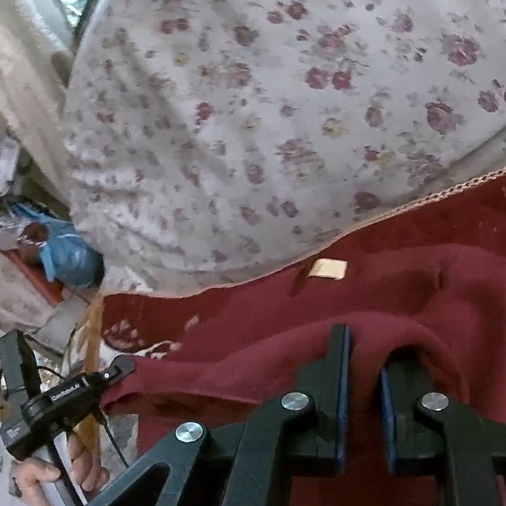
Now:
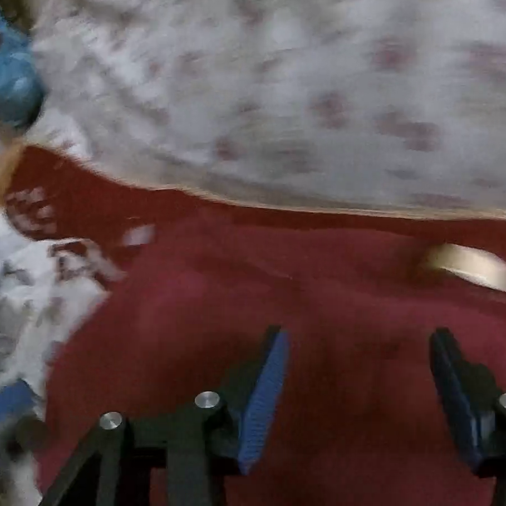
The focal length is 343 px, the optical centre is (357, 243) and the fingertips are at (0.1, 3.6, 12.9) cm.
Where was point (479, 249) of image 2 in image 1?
[329, 256]
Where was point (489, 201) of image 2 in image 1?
[346, 223]
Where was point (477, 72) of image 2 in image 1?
[292, 159]
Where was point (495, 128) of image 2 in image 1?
[317, 183]
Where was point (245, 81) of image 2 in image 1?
[209, 215]
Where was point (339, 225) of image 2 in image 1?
[281, 273]
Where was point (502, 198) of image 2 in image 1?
[350, 218]
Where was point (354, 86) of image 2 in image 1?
[250, 198]
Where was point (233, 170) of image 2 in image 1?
[228, 266]
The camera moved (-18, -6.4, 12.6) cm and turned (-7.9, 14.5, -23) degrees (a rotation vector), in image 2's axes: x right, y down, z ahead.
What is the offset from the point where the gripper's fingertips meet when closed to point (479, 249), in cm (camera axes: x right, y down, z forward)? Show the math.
In image 1: (329, 256)
Lens distortion: small
With the camera's turn undone = (329, 256) rotated by (7.9, -14.5, 23) degrees = (246, 178)
Shift in x = 246 - 479 = -233 px
Pixels from centre = 246 - 357 = -111 px
Depth = (focal length * move right - pixels from centre * move ahead) / shift = (343 * (-18) - (-111) * 12.6) / (-233) = (-6174 - (-1398.6)) / (-233) = -4775.4 / (-233) = 20.5 cm
Right of the camera: about 7.6 cm
Down from the camera: about 0.3 cm
From the fingertips = (right, down, depth) - fingertips = (7.6, 0.3, 20.5) - (0.1, 3.6, 12.9) = (7.5, -3.3, 7.6) cm
Between the fingers? no
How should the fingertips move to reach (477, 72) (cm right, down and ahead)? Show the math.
In image 1: (292, 159)
Lens distortion: too large to triangulate
Estimated depth: about 19.1 cm
Right of the camera: about 7.7 cm
Down from the camera: about -11.0 cm
From the fingertips = (right, down, depth) - fingertips = (7.7, -11.0, 19.1) - (0.1, 3.6, 12.9) = (7.6, -14.6, 6.2) cm
Between the fingers? no
